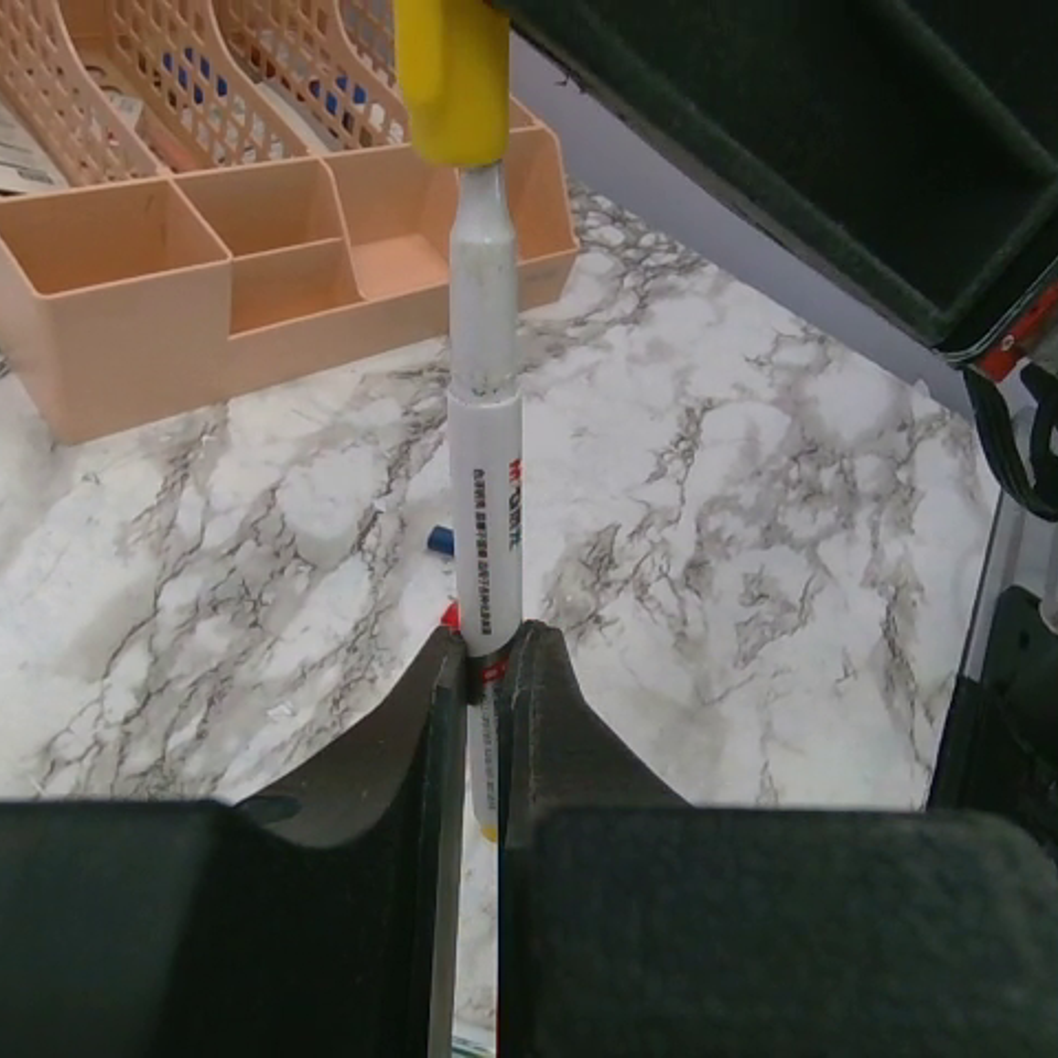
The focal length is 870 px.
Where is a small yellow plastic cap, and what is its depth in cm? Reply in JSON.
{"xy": [450, 42], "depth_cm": 8.5}
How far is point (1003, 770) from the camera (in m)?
0.446
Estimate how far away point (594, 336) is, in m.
0.572
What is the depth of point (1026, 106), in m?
0.102
